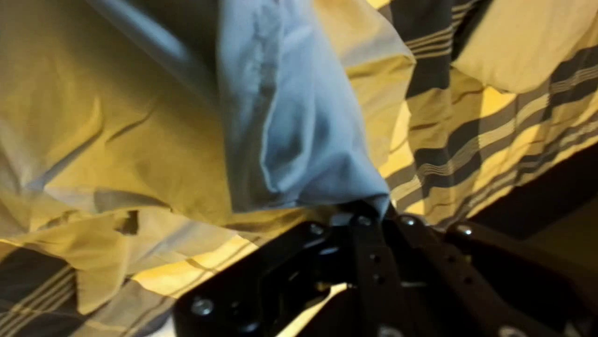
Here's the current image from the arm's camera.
Input: In this picture, how far from the camera is the cloth at (308,154)?
Output: 0.136 meters
Input: In this picture, how far from the camera is pixel (531,260)?
Output: 0.103 meters
Input: In this picture, how far from the camera is pixel (452,18)?
Output: 0.404 meters
Input: In this picture, how far from the camera is pixel (397,296)?
Output: 0.080 meters
